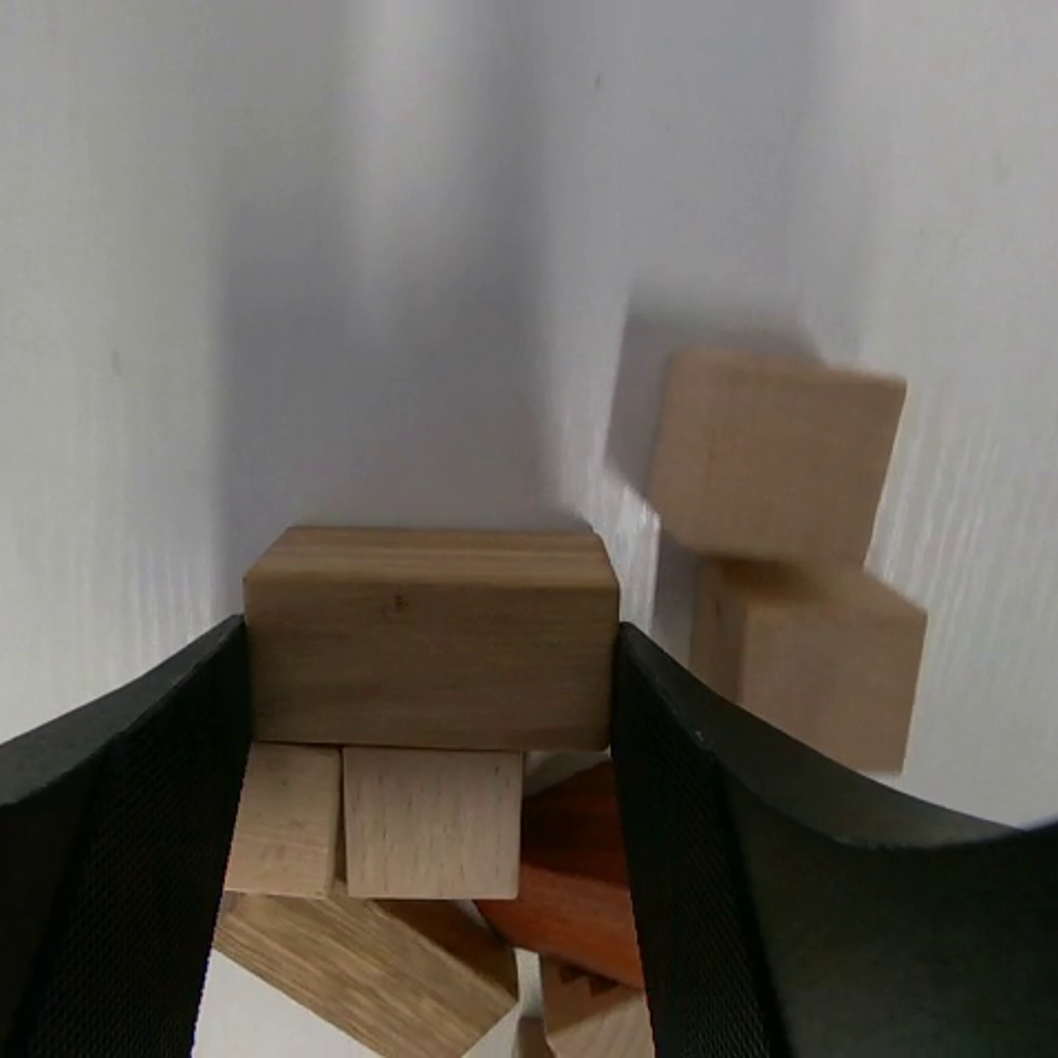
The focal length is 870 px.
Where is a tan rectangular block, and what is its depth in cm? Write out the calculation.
Pixel: (774, 446)
Edge pixels: (756, 555), (790, 360)
Apparent size = √((790 - 756)² + (555 - 360)²) = 198 px
Physical size ≈ 2.9 cm
Depth = focal length · physical size / apparent size = 870 · 2.9 / 198 = 12.7 cm
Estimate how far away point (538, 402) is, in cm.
15.5
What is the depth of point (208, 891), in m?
0.120
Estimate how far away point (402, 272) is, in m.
0.148
